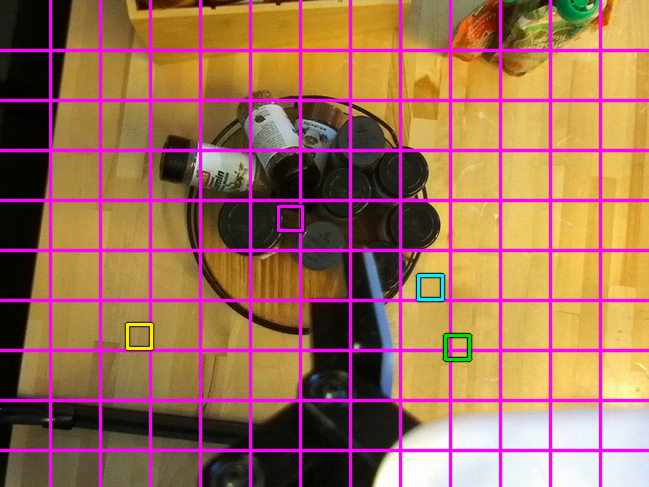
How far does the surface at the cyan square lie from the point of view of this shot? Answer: Approximately 685 mm.
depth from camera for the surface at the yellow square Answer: Approximately 668 mm.
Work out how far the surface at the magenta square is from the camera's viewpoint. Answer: Approximately 631 mm.
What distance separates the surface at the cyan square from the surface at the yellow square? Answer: Approximately 312 mm.
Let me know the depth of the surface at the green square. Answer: Approximately 684 mm.
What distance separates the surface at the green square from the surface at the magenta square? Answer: Approximately 226 mm.
